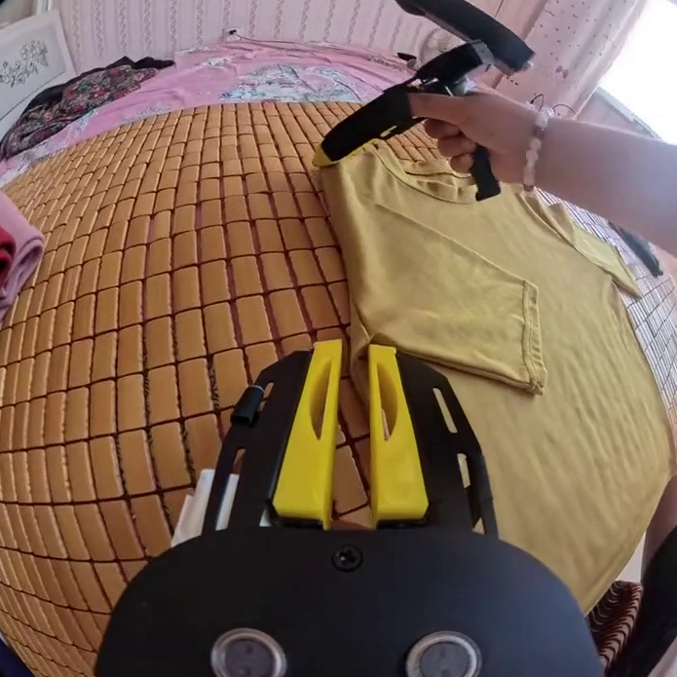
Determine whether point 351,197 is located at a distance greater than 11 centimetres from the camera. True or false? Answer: True.
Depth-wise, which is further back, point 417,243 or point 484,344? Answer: point 417,243
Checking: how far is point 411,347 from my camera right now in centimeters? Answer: 19.4
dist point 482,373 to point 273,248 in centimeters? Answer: 19.6
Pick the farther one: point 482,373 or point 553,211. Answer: point 553,211
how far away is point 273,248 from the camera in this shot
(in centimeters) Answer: 21.8
